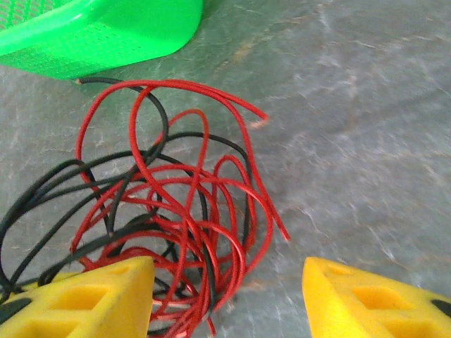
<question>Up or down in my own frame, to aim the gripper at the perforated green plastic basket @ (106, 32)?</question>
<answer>up</answer>
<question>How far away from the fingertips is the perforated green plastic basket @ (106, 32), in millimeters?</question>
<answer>about 179 mm</answer>
